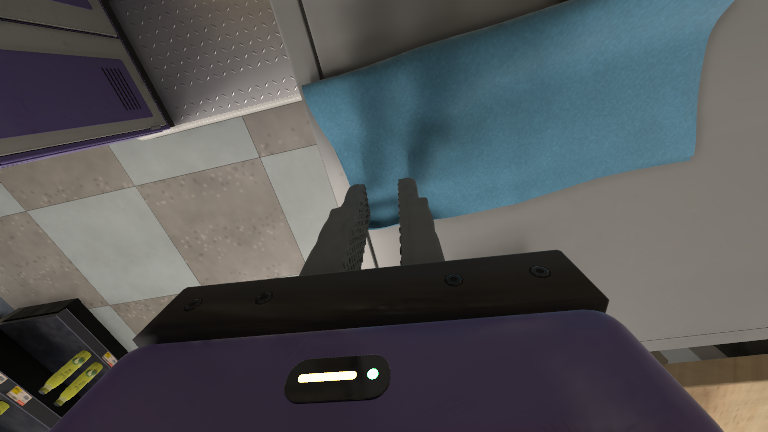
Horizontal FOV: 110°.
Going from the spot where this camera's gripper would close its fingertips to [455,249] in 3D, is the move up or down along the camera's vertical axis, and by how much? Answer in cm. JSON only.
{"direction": "down", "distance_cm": 4.2}

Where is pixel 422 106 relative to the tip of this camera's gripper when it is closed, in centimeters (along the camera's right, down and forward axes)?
(2.6, -6.0, -0.7)

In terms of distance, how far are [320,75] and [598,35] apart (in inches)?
6.65

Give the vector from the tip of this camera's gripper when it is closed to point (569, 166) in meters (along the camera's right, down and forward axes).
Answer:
(0.135, -0.023, 0.011)

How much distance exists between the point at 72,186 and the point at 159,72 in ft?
2.840

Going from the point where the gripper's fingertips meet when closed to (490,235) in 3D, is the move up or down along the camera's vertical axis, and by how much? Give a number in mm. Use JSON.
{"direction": "down", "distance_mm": 29}

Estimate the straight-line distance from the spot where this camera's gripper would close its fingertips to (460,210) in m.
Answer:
0.067

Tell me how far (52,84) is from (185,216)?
29.84 inches

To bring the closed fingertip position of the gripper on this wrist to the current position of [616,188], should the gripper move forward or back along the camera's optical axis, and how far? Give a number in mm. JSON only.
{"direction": "forward", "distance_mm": 19}

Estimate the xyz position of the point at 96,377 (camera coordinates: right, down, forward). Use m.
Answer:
(-1.712, 0.962, 1.603)

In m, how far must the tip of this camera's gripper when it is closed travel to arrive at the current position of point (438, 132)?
0.058

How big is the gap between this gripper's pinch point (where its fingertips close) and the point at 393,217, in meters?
0.030

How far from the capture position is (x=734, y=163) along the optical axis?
193 mm

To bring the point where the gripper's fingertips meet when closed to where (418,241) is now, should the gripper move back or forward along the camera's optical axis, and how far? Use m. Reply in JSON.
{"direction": "back", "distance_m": 0.080}

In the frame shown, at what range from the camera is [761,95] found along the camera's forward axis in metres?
0.174

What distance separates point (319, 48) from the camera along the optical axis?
171 mm

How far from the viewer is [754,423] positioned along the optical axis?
0.329m

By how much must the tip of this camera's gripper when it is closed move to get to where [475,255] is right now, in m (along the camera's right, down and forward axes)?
(0.080, 0.047, 0.051)

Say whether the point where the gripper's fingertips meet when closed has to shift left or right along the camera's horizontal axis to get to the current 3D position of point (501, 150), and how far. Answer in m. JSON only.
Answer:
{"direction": "right", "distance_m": 0.084}

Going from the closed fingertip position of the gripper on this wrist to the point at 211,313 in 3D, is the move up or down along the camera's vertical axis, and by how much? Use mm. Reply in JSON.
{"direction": "down", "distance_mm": 38}
